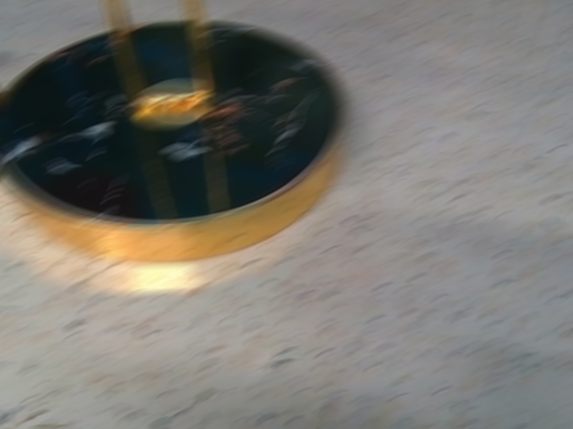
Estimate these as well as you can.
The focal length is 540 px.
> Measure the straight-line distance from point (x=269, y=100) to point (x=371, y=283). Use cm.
Approximately 10.1 cm.
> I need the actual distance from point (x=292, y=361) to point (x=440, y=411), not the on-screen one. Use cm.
Roughly 5.1 cm in a straight line.
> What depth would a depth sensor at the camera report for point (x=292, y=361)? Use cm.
18.2 cm from the camera.
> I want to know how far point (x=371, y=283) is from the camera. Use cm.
The depth is 20.5 cm.
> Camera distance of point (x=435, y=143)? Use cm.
It's 26.5 cm away.
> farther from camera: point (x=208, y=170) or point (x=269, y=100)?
Point (x=269, y=100), it's more distant.
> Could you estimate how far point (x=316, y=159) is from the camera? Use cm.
I'd estimate 22.4 cm.
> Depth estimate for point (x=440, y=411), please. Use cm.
It's about 16.7 cm away.
